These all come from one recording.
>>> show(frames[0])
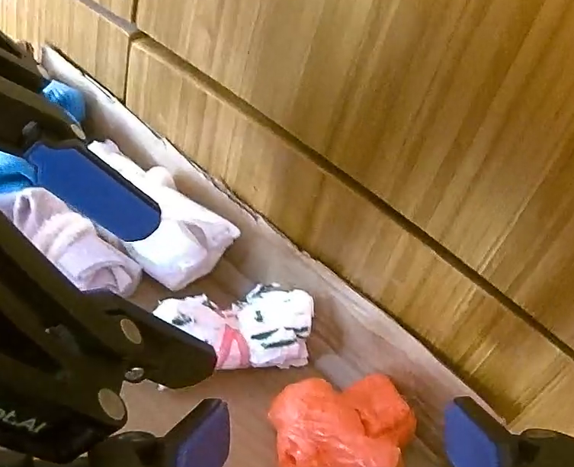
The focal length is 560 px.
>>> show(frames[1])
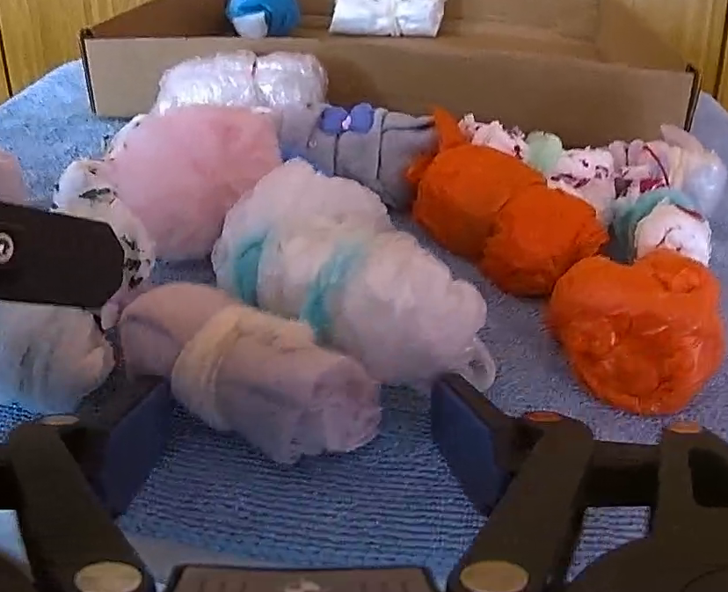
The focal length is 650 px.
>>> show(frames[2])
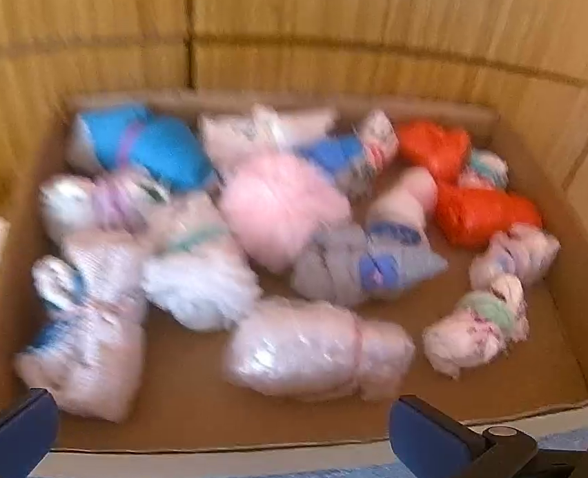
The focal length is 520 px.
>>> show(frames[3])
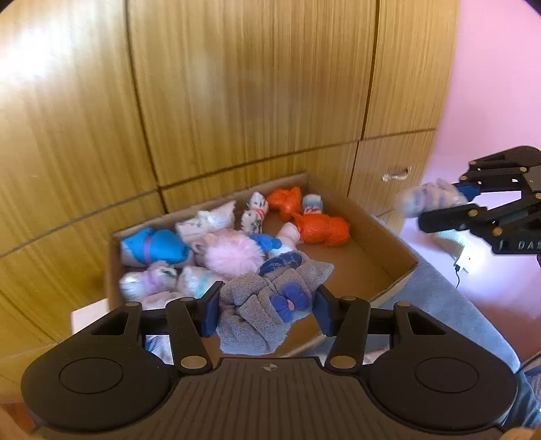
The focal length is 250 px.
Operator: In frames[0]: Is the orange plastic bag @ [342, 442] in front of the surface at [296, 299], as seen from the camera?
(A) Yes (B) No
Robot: (A) Yes
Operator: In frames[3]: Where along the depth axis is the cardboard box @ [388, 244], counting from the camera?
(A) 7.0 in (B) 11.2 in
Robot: (B) 11.2 in
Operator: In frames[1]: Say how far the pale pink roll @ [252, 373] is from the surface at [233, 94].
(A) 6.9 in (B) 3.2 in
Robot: (A) 6.9 in
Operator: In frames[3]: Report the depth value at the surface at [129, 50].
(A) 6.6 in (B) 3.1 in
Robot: (A) 6.6 in
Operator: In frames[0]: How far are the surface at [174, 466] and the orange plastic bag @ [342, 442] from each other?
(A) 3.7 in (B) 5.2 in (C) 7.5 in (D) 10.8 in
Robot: (A) 3.7 in
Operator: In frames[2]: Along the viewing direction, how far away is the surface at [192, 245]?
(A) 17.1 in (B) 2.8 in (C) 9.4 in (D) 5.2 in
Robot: (C) 9.4 in
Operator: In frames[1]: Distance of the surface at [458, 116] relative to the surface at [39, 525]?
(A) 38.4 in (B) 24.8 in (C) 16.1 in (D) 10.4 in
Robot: (D) 10.4 in
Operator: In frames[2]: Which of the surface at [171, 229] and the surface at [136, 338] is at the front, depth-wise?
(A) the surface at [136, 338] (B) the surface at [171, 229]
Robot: (A) the surface at [136, 338]
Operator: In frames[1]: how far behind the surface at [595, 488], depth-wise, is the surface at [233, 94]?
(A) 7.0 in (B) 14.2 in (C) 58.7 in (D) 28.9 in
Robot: (A) 7.0 in
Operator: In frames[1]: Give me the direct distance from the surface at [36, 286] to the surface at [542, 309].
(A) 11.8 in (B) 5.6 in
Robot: (B) 5.6 in
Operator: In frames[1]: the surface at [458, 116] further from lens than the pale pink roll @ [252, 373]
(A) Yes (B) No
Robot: (A) Yes
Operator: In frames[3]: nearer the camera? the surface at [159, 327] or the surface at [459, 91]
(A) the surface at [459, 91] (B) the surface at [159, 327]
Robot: (B) the surface at [159, 327]
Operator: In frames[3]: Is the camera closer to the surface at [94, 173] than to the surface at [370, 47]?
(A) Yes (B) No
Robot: (A) Yes
